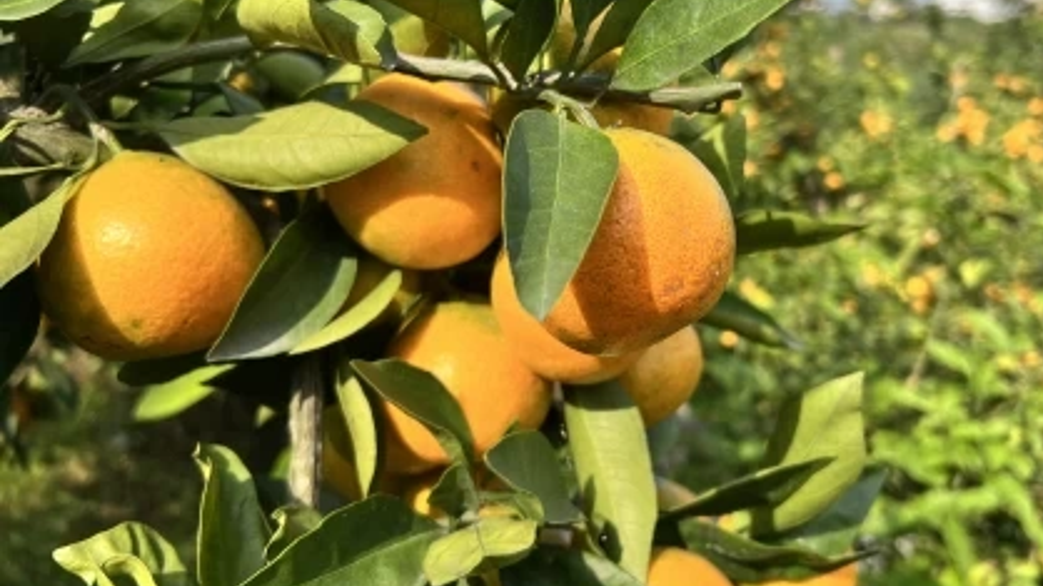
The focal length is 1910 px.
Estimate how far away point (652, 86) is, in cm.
60.3
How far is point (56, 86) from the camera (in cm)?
65.4
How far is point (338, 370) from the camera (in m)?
0.680
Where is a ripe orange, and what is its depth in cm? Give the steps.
Position in the image: (148, 260)
Edges: (53, 320), (238, 203)
Span in pixels = sqrt((238 - 53)**2 + (320 - 203)**2) = 219 px
Actual span ~ 7.0 cm
Distance from the camera = focal length * actual span / span in pixels = 1910 * 7.0 / 219 = 61.1 cm
